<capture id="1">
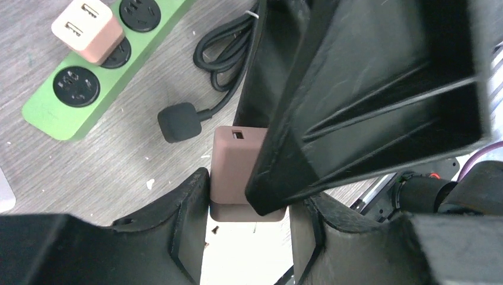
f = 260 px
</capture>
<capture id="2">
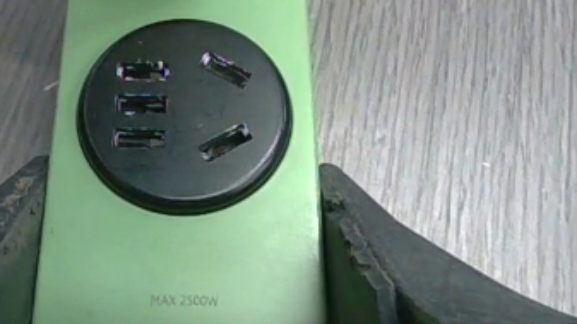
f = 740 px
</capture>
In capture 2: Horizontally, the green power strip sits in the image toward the left.
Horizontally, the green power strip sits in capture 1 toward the left.
